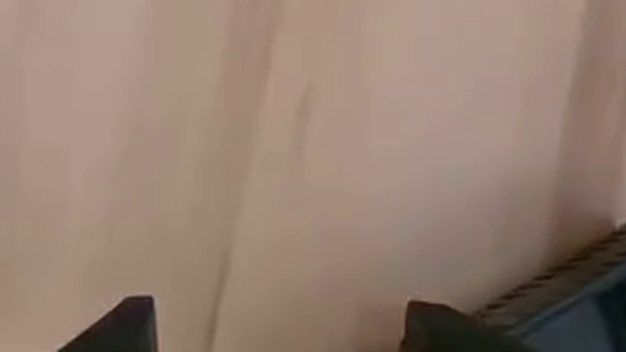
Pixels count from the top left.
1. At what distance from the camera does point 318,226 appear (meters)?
0.242 meters.
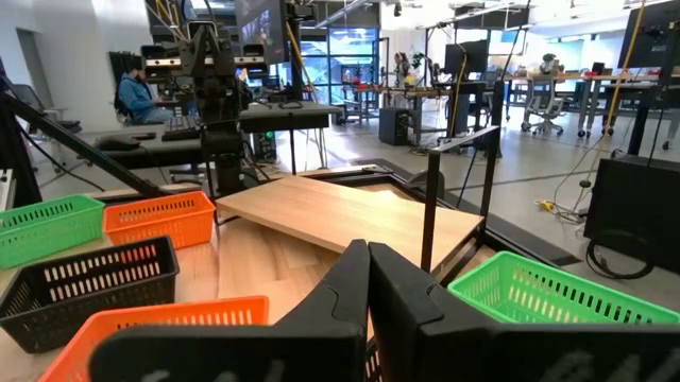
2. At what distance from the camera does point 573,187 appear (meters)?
3.346 meters.
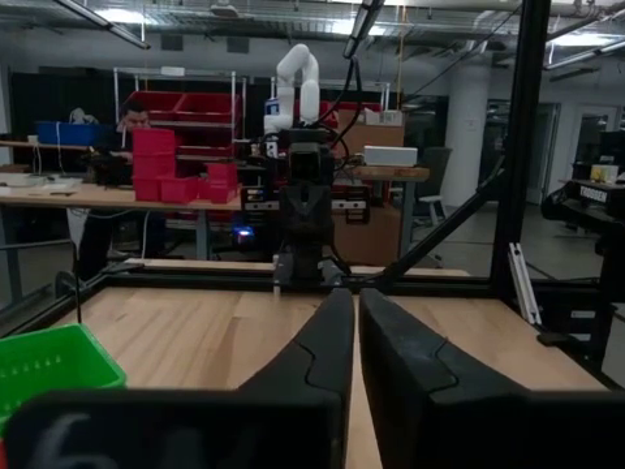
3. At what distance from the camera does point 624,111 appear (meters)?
5.368 meters.
